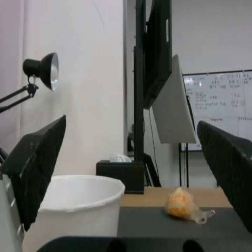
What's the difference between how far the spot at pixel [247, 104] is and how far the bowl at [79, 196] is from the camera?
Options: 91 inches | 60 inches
91 inches
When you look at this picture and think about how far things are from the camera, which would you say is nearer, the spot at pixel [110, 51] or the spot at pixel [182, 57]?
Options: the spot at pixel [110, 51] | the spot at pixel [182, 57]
the spot at pixel [110, 51]
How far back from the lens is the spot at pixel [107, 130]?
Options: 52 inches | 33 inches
33 inches
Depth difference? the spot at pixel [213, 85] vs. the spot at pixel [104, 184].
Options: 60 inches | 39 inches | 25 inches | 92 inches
92 inches
